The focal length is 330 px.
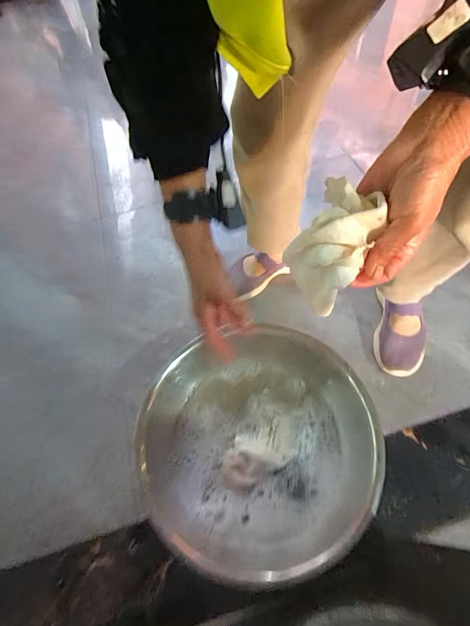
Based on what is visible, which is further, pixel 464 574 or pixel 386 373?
pixel 386 373

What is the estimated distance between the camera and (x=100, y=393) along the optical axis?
0.706 m

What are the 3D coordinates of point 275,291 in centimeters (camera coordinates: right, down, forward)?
(9.8, -5.2, 79.2)

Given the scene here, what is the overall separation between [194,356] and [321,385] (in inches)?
10.23

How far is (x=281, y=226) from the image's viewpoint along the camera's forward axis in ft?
2.010

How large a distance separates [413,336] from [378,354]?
0.262ft

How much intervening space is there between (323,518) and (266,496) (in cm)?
9.5

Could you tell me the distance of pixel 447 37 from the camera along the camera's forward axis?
0.233 m

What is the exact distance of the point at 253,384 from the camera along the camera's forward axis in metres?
0.658

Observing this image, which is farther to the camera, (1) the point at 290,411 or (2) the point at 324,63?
(1) the point at 290,411

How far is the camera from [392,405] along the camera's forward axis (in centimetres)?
63.9

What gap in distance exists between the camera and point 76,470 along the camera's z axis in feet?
2.015

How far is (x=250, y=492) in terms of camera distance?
21.86 inches

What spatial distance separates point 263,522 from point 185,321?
0.428 meters

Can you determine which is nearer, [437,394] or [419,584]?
[419,584]

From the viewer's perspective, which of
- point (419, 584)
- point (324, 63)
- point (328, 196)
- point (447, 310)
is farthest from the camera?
point (447, 310)

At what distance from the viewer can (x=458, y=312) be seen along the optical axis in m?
0.735

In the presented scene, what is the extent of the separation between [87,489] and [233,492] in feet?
0.884

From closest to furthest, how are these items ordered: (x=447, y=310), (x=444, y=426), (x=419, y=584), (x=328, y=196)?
(x=328, y=196) < (x=419, y=584) < (x=444, y=426) < (x=447, y=310)

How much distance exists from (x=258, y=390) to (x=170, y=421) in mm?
180

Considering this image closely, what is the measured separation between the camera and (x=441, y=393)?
0.640 metres

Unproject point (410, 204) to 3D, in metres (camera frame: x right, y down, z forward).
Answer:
(0.138, -0.086, 0.257)

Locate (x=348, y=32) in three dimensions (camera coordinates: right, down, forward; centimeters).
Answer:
(13.3, -32.7, 38.2)
